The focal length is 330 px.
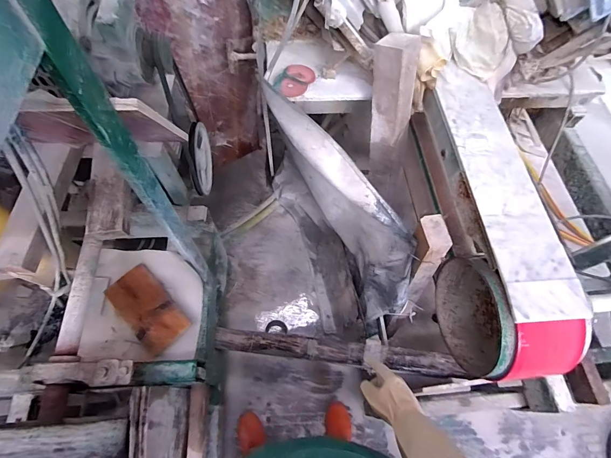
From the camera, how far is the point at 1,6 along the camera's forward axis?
272 mm

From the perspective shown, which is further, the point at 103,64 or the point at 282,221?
the point at 282,221

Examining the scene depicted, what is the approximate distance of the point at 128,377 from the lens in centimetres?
67.3

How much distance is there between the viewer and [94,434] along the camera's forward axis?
0.539m

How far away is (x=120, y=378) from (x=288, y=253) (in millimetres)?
828

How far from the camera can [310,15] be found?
0.944 meters

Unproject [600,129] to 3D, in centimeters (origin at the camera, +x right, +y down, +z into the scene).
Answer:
(168.5, -56.9, 187.7)

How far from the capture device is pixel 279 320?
130.2 cm

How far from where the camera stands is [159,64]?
64.6 cm

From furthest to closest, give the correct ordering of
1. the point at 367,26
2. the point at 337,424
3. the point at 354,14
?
the point at 337,424 → the point at 367,26 → the point at 354,14

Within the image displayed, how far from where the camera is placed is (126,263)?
928mm

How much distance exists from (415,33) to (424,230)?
46.8 cm

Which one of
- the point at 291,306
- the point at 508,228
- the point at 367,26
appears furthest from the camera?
the point at 291,306

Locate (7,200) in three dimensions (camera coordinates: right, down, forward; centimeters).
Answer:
(-56.0, -5.3, 61.6)

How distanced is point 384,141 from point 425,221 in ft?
1.028

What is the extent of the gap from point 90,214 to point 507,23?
3.386 ft

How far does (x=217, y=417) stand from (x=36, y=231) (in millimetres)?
698

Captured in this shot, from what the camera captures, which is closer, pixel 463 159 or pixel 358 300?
pixel 463 159

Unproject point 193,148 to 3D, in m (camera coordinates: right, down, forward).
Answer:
(-0.288, -0.206, 0.844)

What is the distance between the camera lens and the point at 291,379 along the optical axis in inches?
46.81

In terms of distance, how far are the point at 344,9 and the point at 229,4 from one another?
0.433 metres

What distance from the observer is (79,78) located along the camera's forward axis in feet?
1.193

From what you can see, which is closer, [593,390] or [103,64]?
[103,64]
